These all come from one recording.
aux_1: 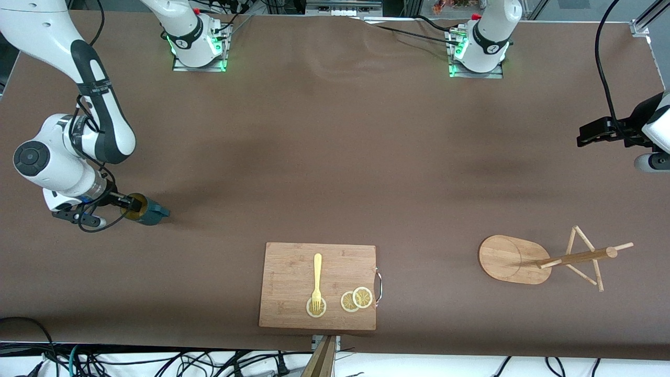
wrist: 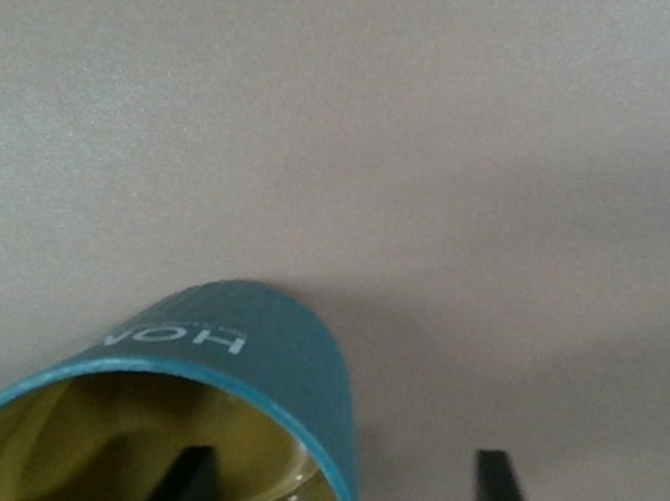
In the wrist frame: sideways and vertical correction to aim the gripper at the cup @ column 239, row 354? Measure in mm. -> Left 21 mm; up 39 mm.
